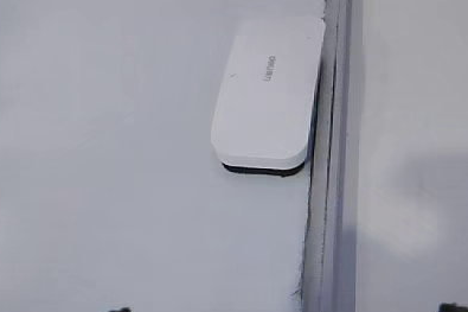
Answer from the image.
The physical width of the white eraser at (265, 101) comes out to 6.2 cm.
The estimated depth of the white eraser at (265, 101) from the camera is 36.7 cm.
